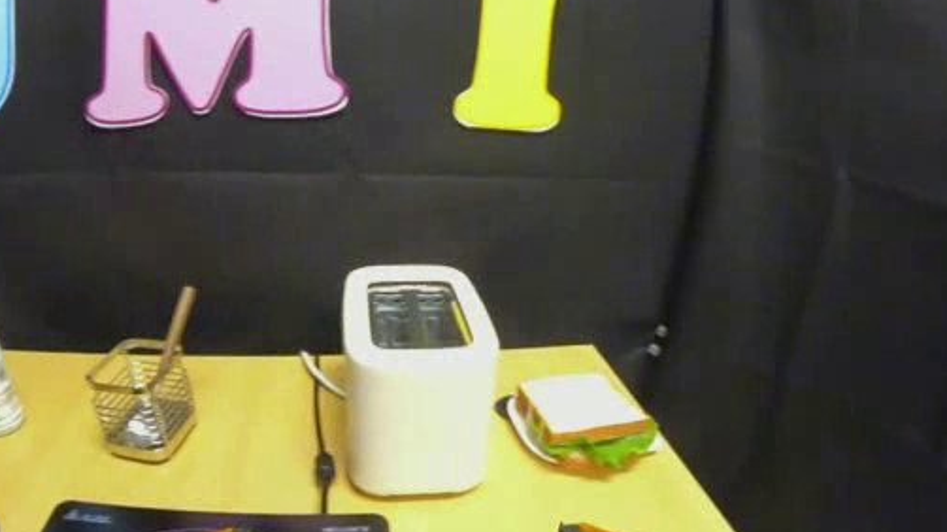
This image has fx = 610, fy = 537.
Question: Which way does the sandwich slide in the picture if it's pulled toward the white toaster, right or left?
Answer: left

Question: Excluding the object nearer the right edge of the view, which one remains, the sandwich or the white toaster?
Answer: the white toaster

